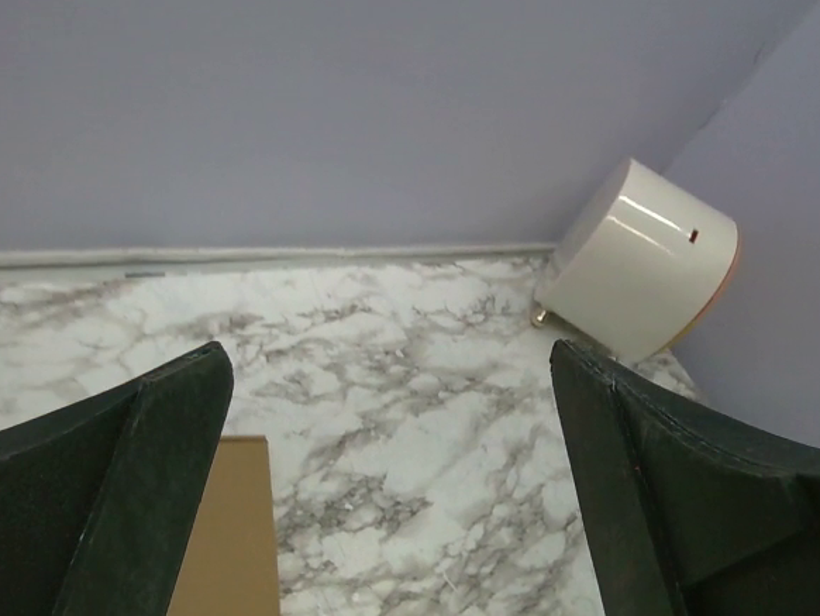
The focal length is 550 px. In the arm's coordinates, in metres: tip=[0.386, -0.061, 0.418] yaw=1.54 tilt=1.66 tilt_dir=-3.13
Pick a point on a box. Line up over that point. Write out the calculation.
Box: pixel (230, 567)
Spot straight below the gripper: below the image
Error right in the image ≈ 0.005 m
Error up in the image ≈ 0.055 m
Image right, in the arm's axes = (cos(yaw), sin(yaw)) = (cos(1.54), sin(1.54)) = (0.031, 1.000)
Image up, in the arm's axes = (-sin(yaw), cos(yaw)) = (-1.000, 0.031)
Move = error right · image right + error up · image up = 0.005 · (0.031, 1.000) + 0.055 · (-1.000, 0.031) = (-0.055, 0.007) m
New position = tip + move = (0.386, -0.061) + (-0.055, 0.007) = (0.331, -0.054) m
Length of the move = √((-0.055)² + 0.007²) = 0.055 m
Lined up already (within 0.02 m)? 0.055 ≥ 0.02, so no
